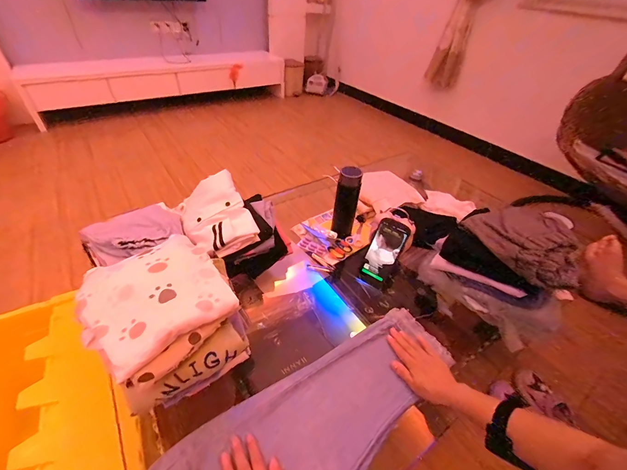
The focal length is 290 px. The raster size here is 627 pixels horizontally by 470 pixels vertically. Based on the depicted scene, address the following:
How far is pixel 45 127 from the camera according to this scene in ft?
6.744

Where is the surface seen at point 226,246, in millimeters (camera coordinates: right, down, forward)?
(-196, 24, 651)

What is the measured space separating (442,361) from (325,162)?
68.18 inches

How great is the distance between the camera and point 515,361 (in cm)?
70.2

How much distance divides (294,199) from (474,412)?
0.806m

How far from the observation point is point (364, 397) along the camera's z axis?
56.2 centimetres

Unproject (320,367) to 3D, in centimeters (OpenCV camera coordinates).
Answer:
(1.2, 25.9, 58.2)

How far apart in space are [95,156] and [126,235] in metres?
1.709

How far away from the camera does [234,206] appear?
0.706m

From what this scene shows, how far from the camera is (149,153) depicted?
1963 mm

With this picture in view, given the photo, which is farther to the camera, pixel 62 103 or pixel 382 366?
pixel 62 103

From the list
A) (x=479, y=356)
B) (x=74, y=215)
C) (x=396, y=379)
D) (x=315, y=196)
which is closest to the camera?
(x=396, y=379)

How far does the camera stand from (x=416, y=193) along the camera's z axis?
39.58 inches

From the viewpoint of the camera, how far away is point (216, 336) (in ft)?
1.414

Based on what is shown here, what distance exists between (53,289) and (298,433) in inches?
51.14

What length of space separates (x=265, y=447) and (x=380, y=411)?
213mm

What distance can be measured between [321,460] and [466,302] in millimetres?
489

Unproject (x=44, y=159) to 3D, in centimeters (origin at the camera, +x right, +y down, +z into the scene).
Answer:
(-176.5, -49.6, 184.0)

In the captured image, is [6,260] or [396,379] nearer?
[396,379]

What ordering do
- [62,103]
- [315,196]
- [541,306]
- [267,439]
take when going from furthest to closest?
1. [62,103]
2. [315,196]
3. [541,306]
4. [267,439]

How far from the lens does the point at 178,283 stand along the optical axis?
1.410 feet

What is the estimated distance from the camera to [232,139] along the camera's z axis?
2.272m
